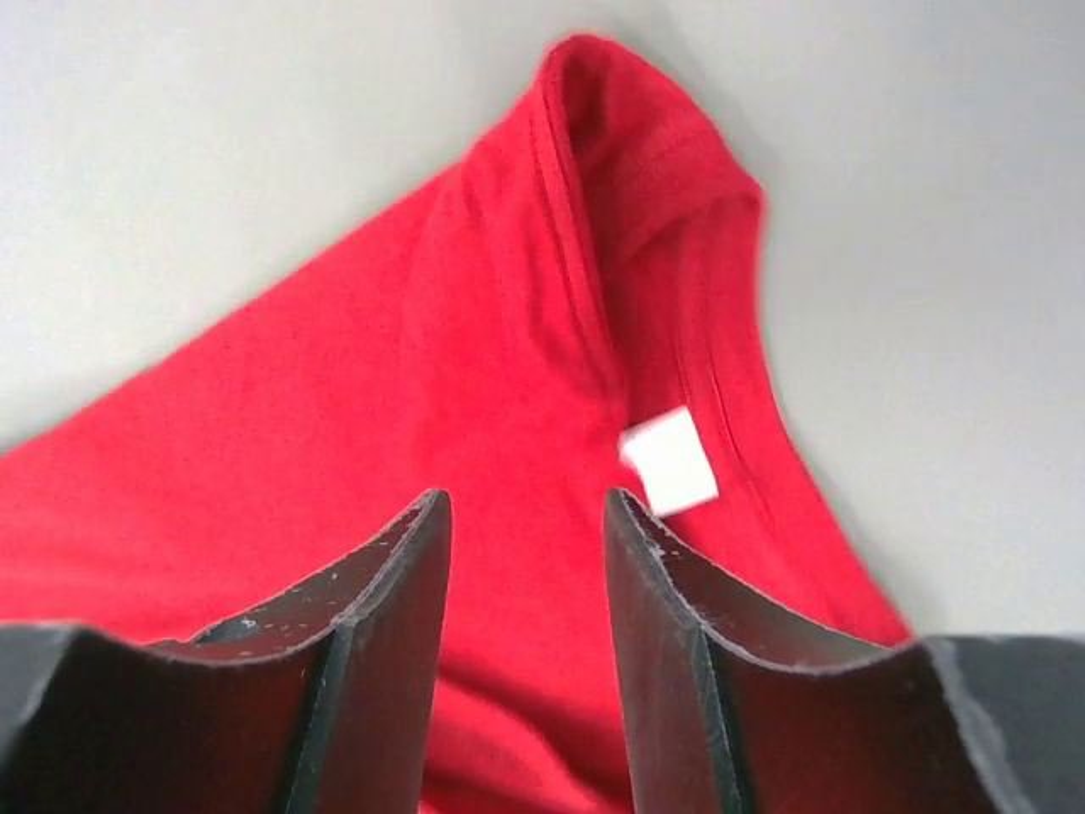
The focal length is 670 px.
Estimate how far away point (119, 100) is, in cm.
27.3
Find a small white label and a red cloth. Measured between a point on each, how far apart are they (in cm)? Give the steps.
Small white label: pixel (662, 448), depth ~ 21.0 cm
Red cloth: pixel (555, 295), depth ~ 19.2 cm
Gap across the image ~ 5.6 cm
Depth gap = 21.0 - 19.2 = 1.8 cm
Straight-line distance = sqrt(gap across the image**2 + depth gap**2) = sqrt(5.6**2 + 1.8**2) = 5.9 cm
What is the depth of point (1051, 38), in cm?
17.3
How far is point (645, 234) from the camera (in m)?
0.200
